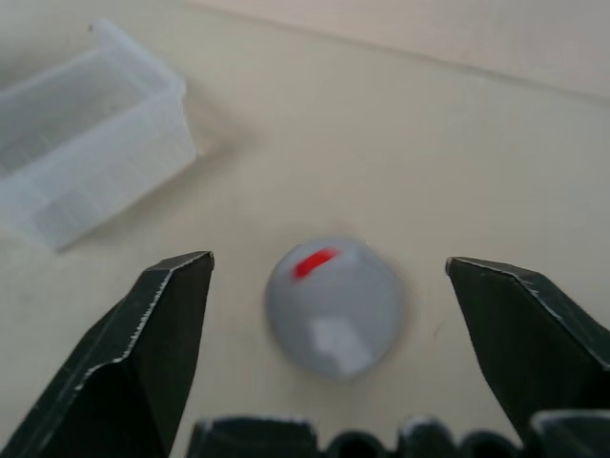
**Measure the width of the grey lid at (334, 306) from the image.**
6.2 cm.

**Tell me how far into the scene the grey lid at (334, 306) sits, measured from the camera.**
16.1 cm.

